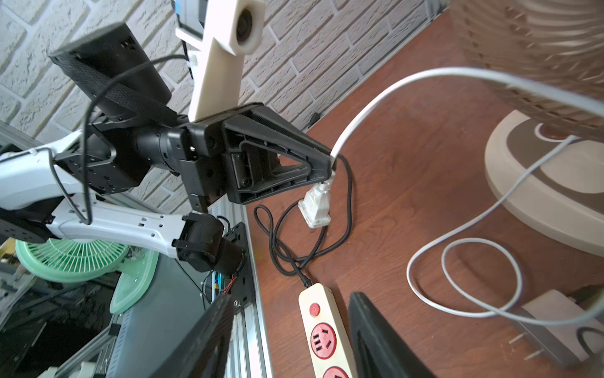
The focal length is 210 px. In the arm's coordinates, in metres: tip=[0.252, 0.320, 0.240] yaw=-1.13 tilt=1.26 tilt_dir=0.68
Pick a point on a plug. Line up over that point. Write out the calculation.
Plug: at (315, 206)
Where the gripper would land: (413, 356)
Error right in the picture ≈ -0.004 m
Error up in the picture ≈ 0.076 m
Picture right, in the arm's axes = (cos(yaw), sin(yaw)) = (cos(-1.13), sin(-1.13)) = (0.427, -0.904)
Picture up, in the arm's axes = (-sin(yaw), cos(yaw)) = (0.904, 0.427)
Move = error right × picture right + error up × picture up = -0.004 × (0.427, -0.904) + 0.076 × (0.904, 0.427) = (0.067, 0.036) m
New position = tip + move = (0.252, 0.320) + (0.067, 0.036) = (0.319, 0.356) m
Length of the move = √(0.067² + 0.036²) = 0.076 m
Lined up already (within 0.02 m)? 0.076 ≥ 0.02, so no
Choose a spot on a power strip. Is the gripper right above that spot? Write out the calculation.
Power strip: at (321, 330)
Where the gripper would land: (413, 356)
Error right in the picture ≈ -0.098 m
Error up in the picture ≈ 0.027 m
Picture right, in the arm's axes = (cos(yaw), sin(yaw)) = (cos(-1.13), sin(-1.13)) = (0.427, -0.904)
Picture up, in the arm's axes = (-sin(yaw), cos(yaw)) = (0.904, 0.427)
Move = error right × picture right + error up × picture up = -0.098 × (0.427, -0.904) + 0.027 × (0.904, 0.427) = (-0.017, 0.100) m
New position = tip + move = (0.252, 0.320) + (-0.017, 0.100) = (0.235, 0.420) m
Length of the move = √((-0.017)² + 0.100²) = 0.101 m
Lined up (within 0.02 m)? 0.101 ≥ 0.02, so no
